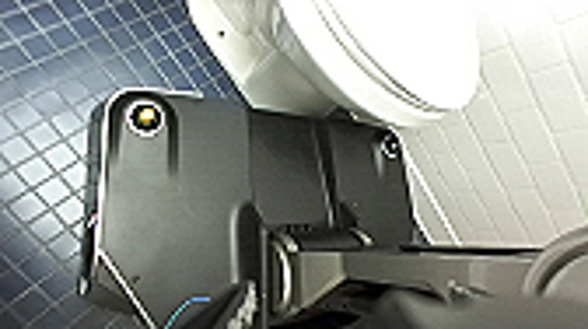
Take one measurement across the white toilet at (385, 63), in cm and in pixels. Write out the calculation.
Physical size ≈ 60.1 cm
Edge pixels: (225, 63), (477, 63)
Apparent size = 477 − 225 = 252 px
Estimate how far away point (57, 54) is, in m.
0.672
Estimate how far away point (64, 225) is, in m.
0.629
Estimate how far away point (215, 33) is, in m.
0.847
